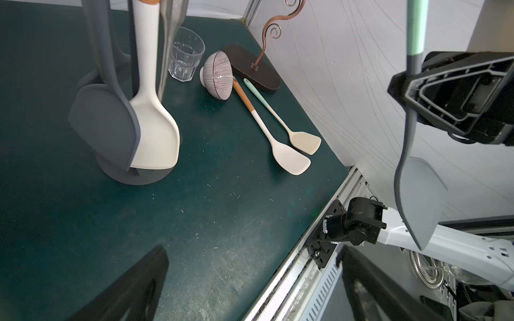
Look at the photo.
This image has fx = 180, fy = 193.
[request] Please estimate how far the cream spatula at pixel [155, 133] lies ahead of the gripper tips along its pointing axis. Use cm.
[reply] 16.2 cm or so.
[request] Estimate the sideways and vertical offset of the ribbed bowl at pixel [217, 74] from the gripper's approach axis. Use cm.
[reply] The sideways and vertical offset from the gripper's axis to the ribbed bowl at pixel [217, 74] is 9.0 cm to the left and 5.3 cm up.
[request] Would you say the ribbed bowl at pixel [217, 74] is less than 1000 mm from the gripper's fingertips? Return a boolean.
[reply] true
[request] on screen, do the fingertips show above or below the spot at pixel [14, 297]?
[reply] In the photo, the fingertips are above the spot at pixel [14, 297].
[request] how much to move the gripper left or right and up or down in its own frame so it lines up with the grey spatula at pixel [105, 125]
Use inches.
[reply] The gripper should go 7.0 in to the left and 0.8 in up.
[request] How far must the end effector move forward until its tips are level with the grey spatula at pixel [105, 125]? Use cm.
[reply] 14.5 cm ahead.
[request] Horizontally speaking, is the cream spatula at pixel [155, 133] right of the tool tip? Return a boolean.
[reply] false
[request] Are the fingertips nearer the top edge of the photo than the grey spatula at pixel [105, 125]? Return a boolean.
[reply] False.
